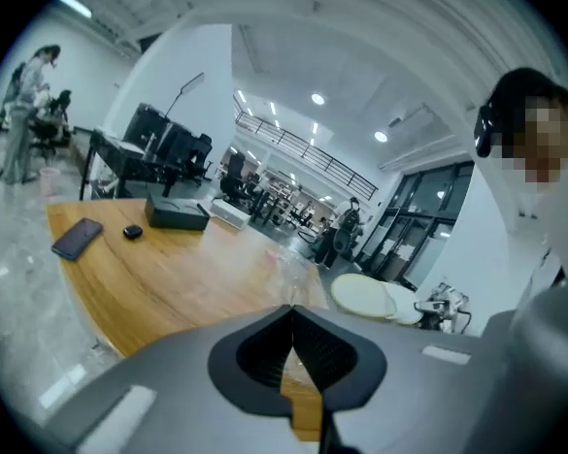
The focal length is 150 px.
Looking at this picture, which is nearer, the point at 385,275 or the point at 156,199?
the point at 156,199

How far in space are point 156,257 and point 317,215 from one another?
588.2 cm

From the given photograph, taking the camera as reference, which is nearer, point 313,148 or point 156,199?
point 156,199

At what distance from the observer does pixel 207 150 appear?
277.3 cm

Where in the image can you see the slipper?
(369, 298)

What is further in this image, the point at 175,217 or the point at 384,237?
the point at 384,237

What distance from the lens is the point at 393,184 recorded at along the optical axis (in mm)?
4643

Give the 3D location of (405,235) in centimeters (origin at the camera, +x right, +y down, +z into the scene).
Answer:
(345.7, 19.4, 343.2)

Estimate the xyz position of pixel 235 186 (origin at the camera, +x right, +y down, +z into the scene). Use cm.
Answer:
(-91.7, -76.6, 267.1)

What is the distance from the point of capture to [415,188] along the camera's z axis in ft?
12.40

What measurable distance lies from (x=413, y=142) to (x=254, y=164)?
5772 millimetres

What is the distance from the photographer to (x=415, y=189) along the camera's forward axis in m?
3.79

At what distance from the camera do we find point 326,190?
581.8 cm

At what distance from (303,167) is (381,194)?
130.28 inches

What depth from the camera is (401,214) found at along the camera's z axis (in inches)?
153.44

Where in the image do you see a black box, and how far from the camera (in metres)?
(178, 214), 0.484 metres

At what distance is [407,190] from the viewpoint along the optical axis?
4.19 m

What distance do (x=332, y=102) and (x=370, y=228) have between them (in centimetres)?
467.0

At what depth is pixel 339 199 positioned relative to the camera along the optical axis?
5.85 meters
